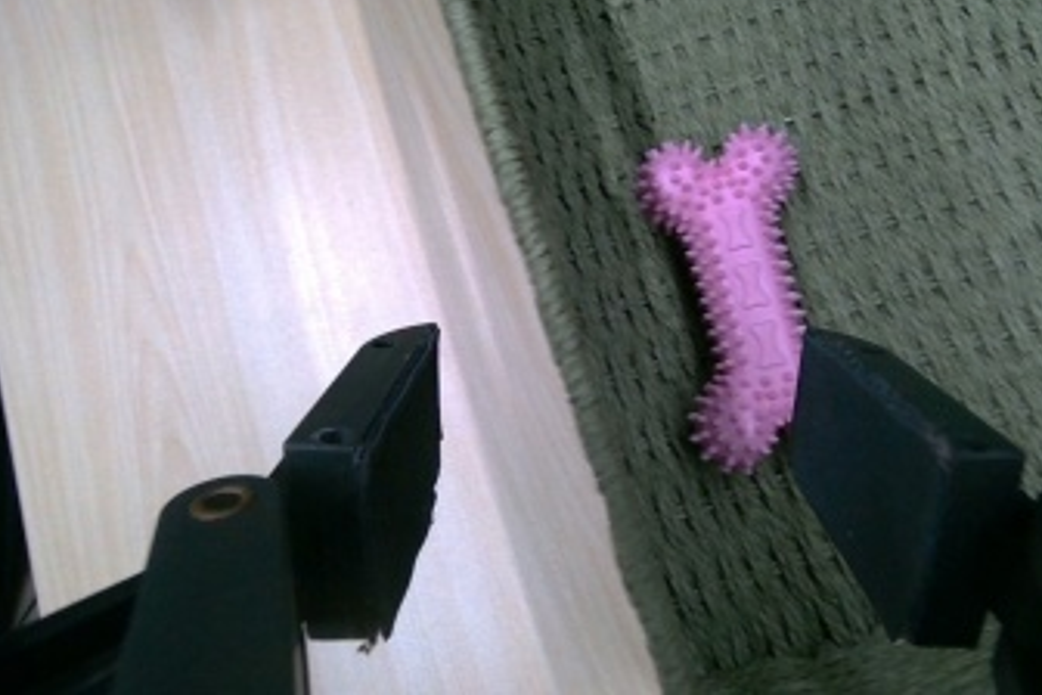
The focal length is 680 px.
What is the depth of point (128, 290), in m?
0.290
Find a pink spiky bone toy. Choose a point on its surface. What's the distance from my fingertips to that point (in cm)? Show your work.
Where the fingertips would meet: pixel (604, 361), depth ≈ 11.2 cm
Pink spiky bone toy: pixel (739, 283), depth ≈ 22.4 cm
Forward = object depth − fingertip depth = 22.4 − 11.2 = 11.2 cm
Right of the fingertips ≈ 5.4 cm
Down from the fingertips ≈ -1.9 cm
Total distance = √(forward² + right² + down²) = √(11.2² + 5.4² + (-1.9)²) = 12.6 cm
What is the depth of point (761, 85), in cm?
26.8
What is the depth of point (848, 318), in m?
0.247
